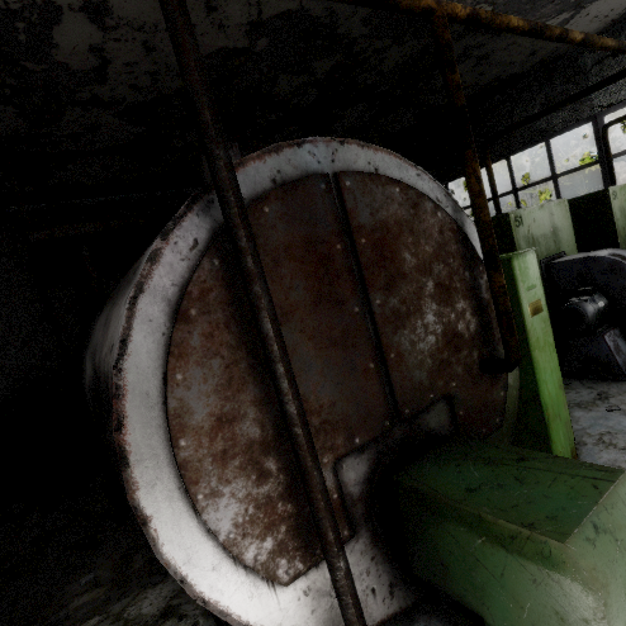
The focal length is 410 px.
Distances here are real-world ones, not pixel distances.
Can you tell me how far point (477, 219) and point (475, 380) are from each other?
1.41 metres

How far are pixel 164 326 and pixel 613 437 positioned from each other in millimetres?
5230

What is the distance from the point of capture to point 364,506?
2900 mm

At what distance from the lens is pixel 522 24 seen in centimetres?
367

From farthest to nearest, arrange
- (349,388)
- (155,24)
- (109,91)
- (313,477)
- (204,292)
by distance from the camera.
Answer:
(109,91)
(155,24)
(349,388)
(204,292)
(313,477)

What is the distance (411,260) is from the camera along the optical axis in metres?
3.26

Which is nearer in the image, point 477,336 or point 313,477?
point 313,477

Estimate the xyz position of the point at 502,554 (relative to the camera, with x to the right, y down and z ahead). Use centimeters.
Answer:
(100, 127, 206)

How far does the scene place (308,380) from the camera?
8.84 feet

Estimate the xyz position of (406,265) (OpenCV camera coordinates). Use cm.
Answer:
(75, -38, 323)

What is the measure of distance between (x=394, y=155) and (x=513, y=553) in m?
2.85

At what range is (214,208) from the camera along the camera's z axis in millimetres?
2502

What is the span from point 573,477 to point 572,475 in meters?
0.01

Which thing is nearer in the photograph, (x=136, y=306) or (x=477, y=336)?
(x=136, y=306)

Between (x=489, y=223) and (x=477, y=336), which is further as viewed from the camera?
(x=477, y=336)

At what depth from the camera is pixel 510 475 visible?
2376 millimetres

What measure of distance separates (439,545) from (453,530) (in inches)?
9.2

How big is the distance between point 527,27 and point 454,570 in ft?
14.9

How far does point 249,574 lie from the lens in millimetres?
2429

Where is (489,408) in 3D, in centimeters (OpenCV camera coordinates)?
(163, 88, 365)

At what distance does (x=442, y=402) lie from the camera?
3394 mm

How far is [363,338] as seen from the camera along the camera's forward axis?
9.70 ft

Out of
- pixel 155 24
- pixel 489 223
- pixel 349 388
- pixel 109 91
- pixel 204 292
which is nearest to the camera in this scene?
pixel 204 292
